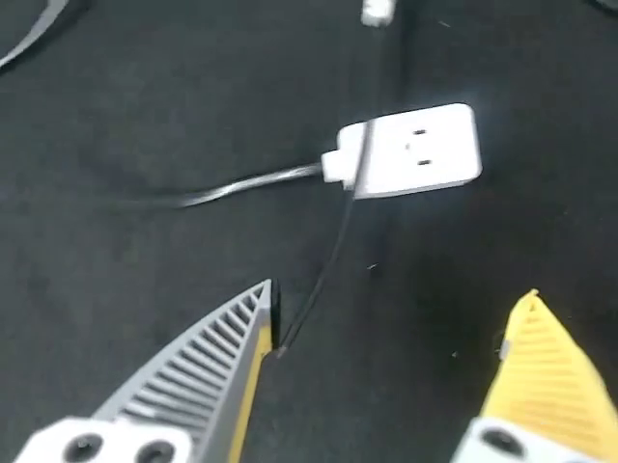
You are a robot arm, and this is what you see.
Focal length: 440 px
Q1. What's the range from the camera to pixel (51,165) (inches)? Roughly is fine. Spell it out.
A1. Eight inches.

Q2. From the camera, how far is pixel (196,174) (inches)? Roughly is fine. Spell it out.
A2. Eight inches.

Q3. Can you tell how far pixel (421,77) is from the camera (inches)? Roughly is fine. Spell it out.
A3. Seven inches.

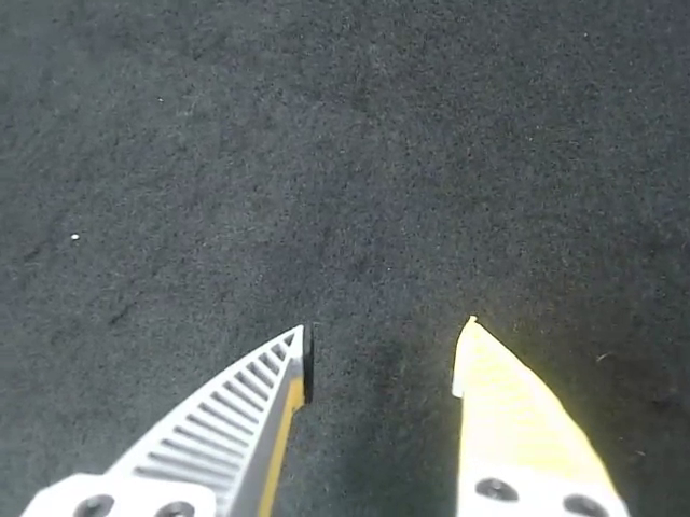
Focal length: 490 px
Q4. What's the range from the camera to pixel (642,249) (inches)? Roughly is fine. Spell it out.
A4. Seven inches.

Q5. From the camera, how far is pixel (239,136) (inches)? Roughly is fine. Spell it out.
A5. Seven inches.

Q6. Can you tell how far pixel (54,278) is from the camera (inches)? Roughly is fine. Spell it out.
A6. Seven inches.

